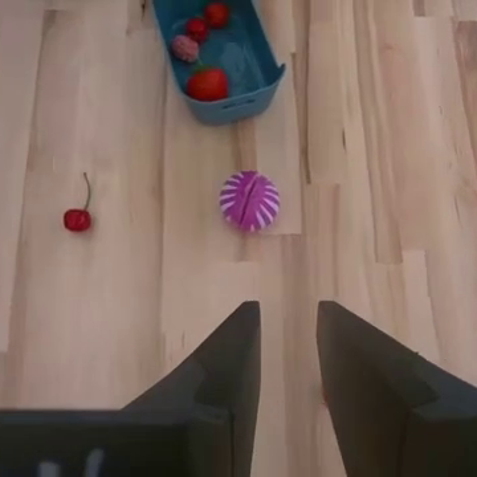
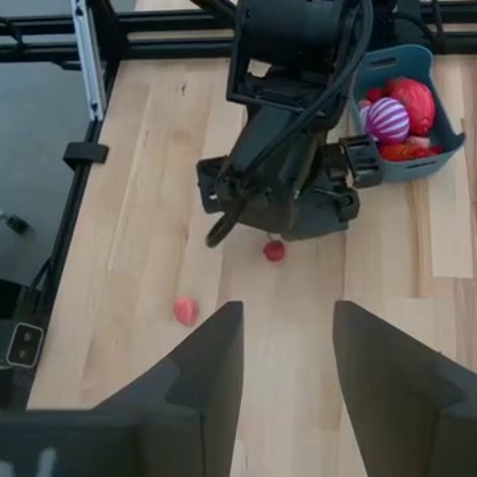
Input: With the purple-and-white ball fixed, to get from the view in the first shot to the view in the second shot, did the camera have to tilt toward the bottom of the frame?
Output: yes
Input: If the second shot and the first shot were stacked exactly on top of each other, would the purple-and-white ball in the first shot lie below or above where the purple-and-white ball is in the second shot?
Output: below
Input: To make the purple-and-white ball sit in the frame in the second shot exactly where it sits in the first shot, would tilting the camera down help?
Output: no
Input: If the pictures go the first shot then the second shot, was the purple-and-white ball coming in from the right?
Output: no
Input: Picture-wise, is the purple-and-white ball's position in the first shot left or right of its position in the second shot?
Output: left
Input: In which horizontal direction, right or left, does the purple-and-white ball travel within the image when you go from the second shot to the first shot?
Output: left
